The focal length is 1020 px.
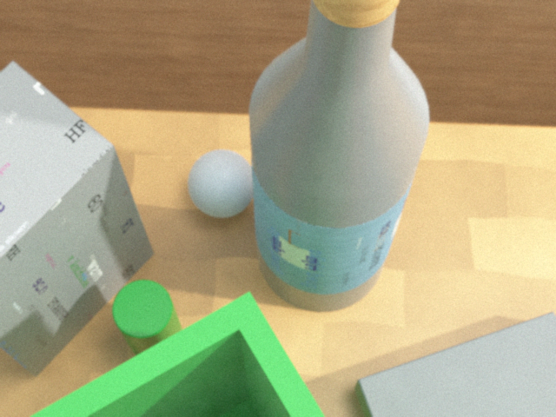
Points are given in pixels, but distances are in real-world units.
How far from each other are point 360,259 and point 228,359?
91mm

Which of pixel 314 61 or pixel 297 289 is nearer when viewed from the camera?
pixel 314 61

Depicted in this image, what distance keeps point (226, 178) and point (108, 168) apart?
0.12 m

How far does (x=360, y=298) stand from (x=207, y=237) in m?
0.10

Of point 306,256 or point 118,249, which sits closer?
point 306,256

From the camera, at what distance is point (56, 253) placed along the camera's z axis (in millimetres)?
483

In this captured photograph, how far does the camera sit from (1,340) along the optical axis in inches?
19.66

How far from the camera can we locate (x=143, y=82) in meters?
1.05

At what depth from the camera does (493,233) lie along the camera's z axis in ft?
2.00

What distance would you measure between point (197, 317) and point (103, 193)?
136 millimetres

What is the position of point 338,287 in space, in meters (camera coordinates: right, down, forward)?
(0.032, 0.042, 0.546)

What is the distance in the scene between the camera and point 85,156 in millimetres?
452

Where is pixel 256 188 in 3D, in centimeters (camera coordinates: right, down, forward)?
(-1.0, -0.9, 47.4)

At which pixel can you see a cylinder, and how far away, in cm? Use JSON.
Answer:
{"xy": [144, 314], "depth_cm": 52.5}

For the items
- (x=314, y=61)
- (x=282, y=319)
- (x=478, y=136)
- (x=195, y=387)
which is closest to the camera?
(x=314, y=61)

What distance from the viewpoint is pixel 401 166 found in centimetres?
41.8

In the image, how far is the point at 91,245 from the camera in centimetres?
51.3

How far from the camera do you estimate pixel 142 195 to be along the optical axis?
0.62m
